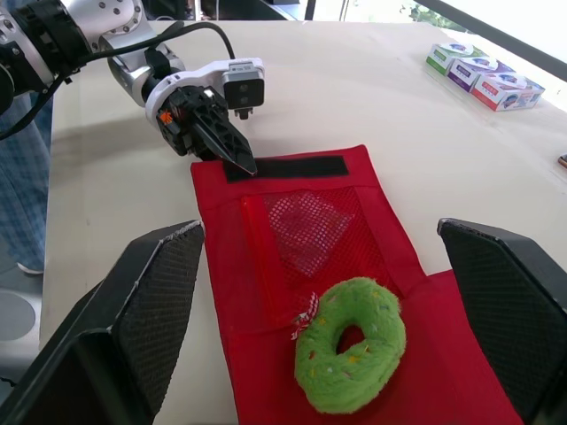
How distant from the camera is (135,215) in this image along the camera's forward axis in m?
0.31

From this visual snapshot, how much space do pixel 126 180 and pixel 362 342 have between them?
0.877ft

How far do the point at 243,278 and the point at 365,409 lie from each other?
12.3cm

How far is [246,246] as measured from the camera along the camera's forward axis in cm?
28.5

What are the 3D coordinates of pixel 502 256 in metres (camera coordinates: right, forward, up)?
(0.046, 0.072, -0.009)

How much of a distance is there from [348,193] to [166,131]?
0.609 ft

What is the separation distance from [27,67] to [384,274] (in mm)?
355

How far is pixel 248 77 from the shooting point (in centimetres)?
33.5

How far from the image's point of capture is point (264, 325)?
9.55 inches

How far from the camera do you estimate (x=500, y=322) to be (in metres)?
0.07

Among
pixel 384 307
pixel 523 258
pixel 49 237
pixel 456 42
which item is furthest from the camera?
pixel 456 42

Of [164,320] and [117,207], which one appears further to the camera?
[117,207]

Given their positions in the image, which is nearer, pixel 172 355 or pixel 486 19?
pixel 172 355

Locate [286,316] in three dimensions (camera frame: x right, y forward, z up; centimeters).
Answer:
(0.1, 24.8, -7.4)

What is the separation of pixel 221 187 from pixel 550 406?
291mm

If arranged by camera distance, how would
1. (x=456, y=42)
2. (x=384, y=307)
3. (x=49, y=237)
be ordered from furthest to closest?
(x=456, y=42) > (x=49, y=237) > (x=384, y=307)

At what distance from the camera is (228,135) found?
30.7cm

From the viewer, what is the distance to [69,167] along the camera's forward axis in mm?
344

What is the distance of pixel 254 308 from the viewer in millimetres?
253

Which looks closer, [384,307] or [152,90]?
[384,307]

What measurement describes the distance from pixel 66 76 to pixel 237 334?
0.967 feet

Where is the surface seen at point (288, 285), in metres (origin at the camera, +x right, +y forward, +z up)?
(0.002, 0.267, -0.055)

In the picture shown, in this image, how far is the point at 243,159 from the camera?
309 mm
